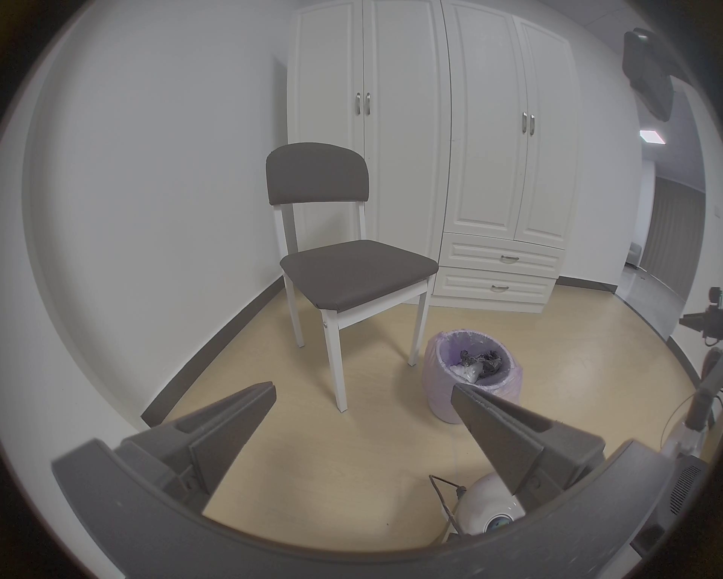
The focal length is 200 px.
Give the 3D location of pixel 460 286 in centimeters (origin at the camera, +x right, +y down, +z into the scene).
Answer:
(56.5, -2.7, 103.3)

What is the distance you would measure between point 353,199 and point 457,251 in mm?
595

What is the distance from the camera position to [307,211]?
38.56 inches

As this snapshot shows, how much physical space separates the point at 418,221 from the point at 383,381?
744 mm

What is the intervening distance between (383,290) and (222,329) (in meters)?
0.82

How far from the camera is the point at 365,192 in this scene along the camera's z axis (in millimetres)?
720

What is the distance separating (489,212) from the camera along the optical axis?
2.688 feet

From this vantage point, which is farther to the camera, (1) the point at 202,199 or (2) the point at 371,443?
(1) the point at 202,199

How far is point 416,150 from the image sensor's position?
75.6 centimetres

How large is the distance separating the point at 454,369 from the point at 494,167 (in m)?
0.91

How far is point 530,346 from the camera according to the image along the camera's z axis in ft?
2.53

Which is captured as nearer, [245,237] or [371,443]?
[371,443]

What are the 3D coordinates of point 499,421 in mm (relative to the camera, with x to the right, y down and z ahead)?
(49, 46, 51)

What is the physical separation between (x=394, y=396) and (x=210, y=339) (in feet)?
2.67

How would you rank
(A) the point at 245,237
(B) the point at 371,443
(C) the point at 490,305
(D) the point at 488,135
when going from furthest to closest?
1. (C) the point at 490,305
2. (A) the point at 245,237
3. (D) the point at 488,135
4. (B) the point at 371,443

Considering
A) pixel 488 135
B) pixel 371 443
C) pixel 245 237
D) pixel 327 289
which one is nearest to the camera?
pixel 327 289

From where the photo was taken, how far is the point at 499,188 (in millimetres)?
752

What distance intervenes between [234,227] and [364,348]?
2.810ft

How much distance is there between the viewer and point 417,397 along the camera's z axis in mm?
619

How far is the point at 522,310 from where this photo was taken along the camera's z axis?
1.02 meters

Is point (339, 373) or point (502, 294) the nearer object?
point (339, 373)

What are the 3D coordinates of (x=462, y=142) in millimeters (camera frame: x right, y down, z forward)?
(463, -677, 693)

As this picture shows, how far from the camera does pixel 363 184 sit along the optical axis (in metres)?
0.70
